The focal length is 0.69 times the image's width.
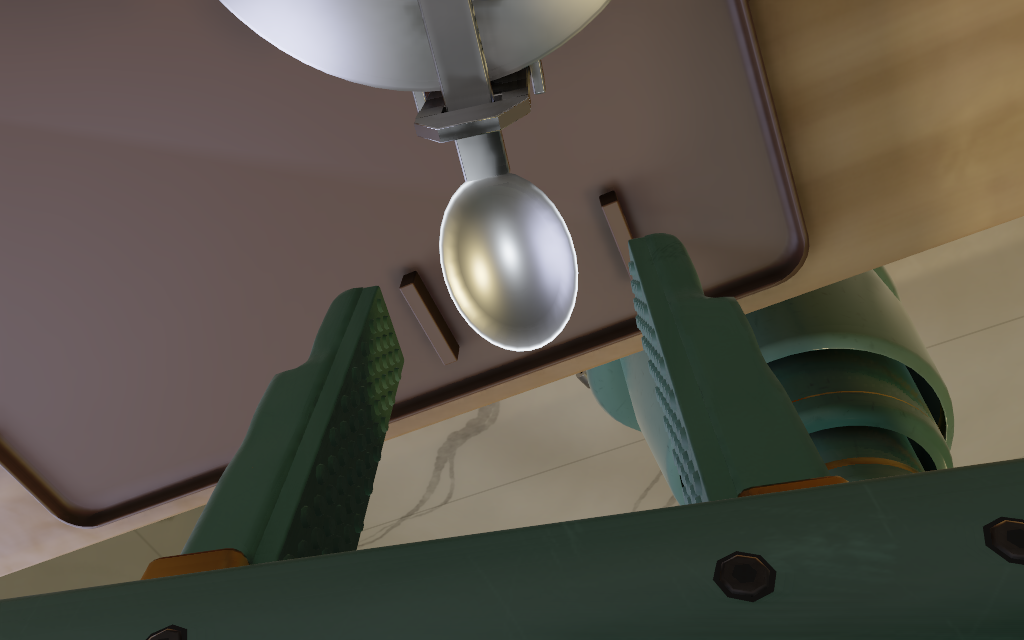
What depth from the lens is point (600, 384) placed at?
3.552 feet

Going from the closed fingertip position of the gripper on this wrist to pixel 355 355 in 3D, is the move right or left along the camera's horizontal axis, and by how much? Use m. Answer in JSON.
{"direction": "left", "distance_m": 0.028}

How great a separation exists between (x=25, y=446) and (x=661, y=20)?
42.0 centimetres

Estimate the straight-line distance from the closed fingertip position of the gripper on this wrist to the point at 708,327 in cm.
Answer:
5.3

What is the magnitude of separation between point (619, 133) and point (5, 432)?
1.266 feet

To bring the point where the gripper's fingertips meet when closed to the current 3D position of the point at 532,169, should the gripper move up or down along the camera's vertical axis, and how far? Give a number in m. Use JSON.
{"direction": "up", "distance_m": 0.066}

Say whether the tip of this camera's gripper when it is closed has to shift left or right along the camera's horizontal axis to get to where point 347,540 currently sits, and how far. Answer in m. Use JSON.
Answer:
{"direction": "left", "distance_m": 0.025}

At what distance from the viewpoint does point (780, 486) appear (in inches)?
3.10

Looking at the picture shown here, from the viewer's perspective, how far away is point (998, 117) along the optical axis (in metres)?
0.32

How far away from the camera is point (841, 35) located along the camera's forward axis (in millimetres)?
304

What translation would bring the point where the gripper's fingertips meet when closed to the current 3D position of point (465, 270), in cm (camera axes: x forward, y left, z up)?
(2.1, 1.1, 0.8)

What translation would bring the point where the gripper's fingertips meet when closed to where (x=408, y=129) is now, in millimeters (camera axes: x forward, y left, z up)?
(170, 46, 82)

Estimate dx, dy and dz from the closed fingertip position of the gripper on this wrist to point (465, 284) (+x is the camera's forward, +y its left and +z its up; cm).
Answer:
(2.3, 1.1, 0.5)

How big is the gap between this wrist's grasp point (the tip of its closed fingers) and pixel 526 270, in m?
0.03

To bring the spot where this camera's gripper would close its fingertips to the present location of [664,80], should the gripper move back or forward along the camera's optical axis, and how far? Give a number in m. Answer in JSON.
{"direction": "forward", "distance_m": 0.158}

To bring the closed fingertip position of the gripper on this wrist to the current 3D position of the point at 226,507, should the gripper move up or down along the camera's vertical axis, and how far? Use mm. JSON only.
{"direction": "down", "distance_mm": 29}

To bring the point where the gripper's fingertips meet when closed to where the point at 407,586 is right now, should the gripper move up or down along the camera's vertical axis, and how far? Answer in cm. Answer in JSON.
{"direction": "down", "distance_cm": 2.7}

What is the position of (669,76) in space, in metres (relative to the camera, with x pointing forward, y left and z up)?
(0.309, -0.068, 0.106)

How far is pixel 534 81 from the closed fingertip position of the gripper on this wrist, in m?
0.06

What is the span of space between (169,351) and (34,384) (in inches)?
3.32
